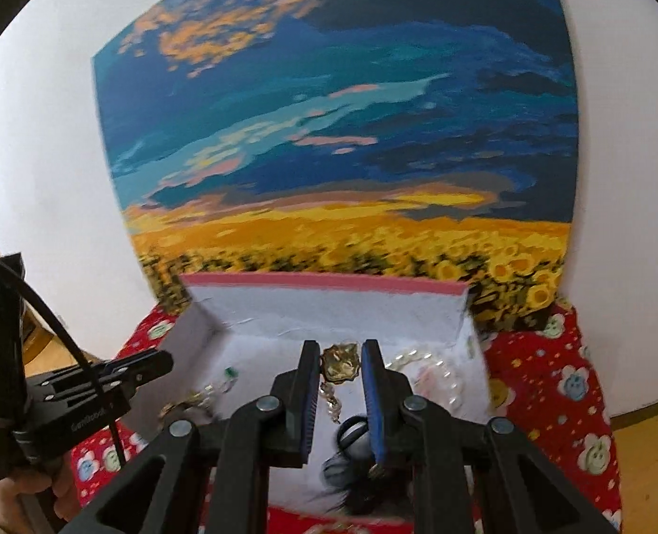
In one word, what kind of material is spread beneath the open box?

Cloth

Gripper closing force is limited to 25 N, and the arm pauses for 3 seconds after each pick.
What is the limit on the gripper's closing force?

The gripper's closing force is limited to 25 N.

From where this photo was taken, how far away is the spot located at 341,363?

4.6 inches

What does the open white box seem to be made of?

It seems to be made of cardboard.

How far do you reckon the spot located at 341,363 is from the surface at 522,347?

8.6 inches

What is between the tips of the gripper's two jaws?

A gold-coloured piece of jewellery

